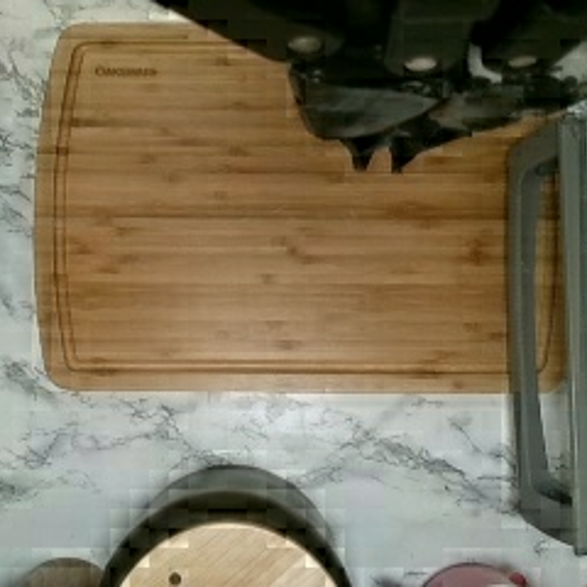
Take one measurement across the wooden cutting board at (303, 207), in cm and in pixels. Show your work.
Physical size ~ 37.0 cm
Edges: (35, 205), (504, 209)
Apparent size = sqrt((504 - 35)**2 + (209 - 205)**2) = 469 px
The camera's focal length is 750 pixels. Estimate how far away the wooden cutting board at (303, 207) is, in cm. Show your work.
Depth = focal length * physical size / apparent size = 750 * 37.0 / 469 = 59.2 cm
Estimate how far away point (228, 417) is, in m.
0.595
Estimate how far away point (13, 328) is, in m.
0.605
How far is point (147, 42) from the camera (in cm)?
61.3
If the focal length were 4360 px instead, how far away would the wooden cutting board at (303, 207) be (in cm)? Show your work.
Depth = focal length * physical size / apparent size = 4360 * 37.0 / 469 = 344.0 cm
